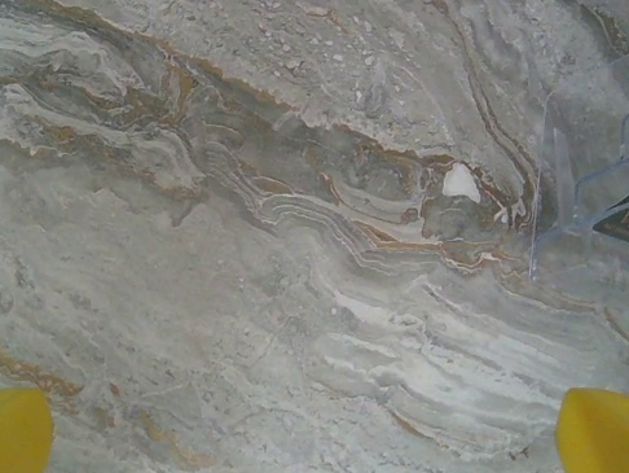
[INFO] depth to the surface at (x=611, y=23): 30 centimetres
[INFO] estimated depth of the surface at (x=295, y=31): 22 centimetres
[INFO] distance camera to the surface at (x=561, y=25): 28 centimetres
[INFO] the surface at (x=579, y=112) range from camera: 28 centimetres
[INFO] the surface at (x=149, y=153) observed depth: 19 centimetres
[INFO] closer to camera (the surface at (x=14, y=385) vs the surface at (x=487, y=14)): the surface at (x=14, y=385)
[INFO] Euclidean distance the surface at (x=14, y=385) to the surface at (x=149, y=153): 9 centimetres
